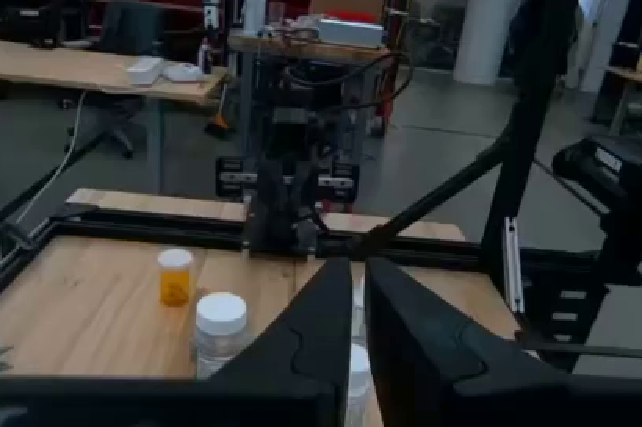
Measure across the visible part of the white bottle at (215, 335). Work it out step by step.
Physical size ≈ 5.1 cm
Opposite edges: (194, 337), (246, 334)
Size in the image = sqrt((246 - 194)^2 + (337 - 334)^2) = 52 px
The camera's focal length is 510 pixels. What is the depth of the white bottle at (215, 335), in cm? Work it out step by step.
Depth = focal length * physical size / size in the image = 510 * 5.1 / 52 = 50.0 cm
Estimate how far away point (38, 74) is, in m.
2.134
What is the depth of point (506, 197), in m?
0.819
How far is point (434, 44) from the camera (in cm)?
534.7
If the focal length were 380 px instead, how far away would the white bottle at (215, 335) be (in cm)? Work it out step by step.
Depth = focal length * physical size / size in the image = 380 * 5.1 / 52 = 37.3 cm
